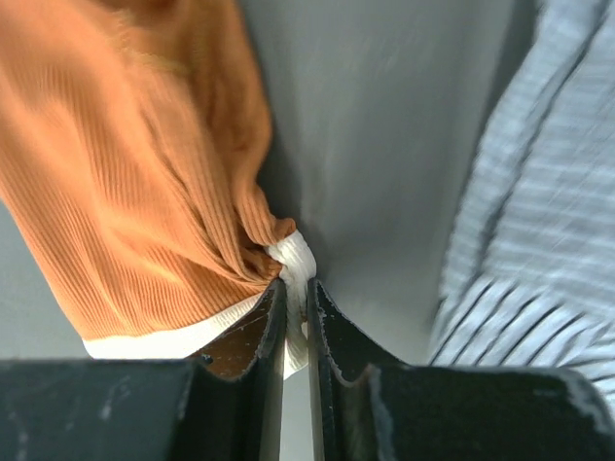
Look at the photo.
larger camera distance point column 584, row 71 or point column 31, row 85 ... point column 31, row 85
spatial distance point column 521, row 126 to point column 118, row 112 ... 126 mm
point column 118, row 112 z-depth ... 131 mm
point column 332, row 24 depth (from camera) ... 105 mm
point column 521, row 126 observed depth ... 98 mm
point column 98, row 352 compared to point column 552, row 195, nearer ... point column 552, row 195
